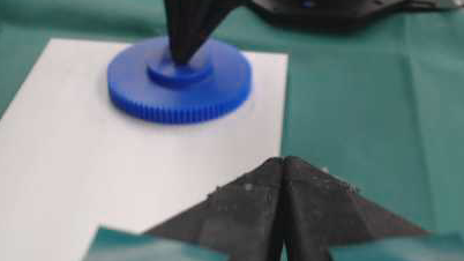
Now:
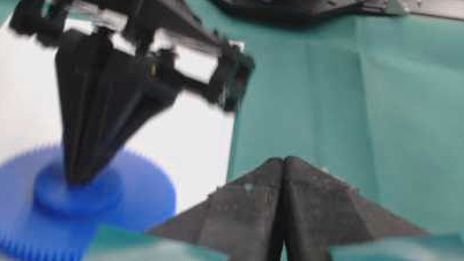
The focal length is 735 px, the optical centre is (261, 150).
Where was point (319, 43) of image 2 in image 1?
[366, 47]
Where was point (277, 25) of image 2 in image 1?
[321, 30]
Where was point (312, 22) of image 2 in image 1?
[358, 25]
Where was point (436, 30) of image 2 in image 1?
out of view
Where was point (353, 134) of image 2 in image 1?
[405, 150]
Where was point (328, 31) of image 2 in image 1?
[375, 33]
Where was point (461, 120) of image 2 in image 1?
out of view
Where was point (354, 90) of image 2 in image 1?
[405, 99]
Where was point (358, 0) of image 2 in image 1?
out of view
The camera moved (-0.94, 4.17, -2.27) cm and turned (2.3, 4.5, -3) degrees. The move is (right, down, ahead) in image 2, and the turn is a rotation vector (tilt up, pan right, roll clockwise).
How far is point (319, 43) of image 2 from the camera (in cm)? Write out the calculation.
In image 1: (366, 47)
Lens distortion: small
Corrected for the turn = (366, 47) rotated by (-2.3, -4.5, 3) degrees = (312, 82)
Shift in y = 82 - 43 = 39 px
Pixels from centre = 82 - 150 = -68 px
Depth = (focal length · move down - pixels from centre · move ahead) / shift = (735 · 4.17 - (-68) · (-2.27)) / 39 = (3064.95 - 154.36) / 39 = 2910.59 / 39 = 74.6 cm
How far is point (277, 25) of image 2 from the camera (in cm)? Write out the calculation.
In image 1: (321, 30)
Lens distortion: small
Corrected for the turn = (321, 30) rotated by (-2.3, -4.5, 3) degrees = (268, 62)
Shift in y = 62 - 25 = 37 px
Pixels from centre = 62 - 150 = -88 px
Depth = (focal length · move down - pixels from centre · move ahead) / shift = (735 · 4.17 - (-88) · (-2.27)) / 37 = (3064.95 - 199.76) / 37 = 2865.19 / 37 = 77.4 cm
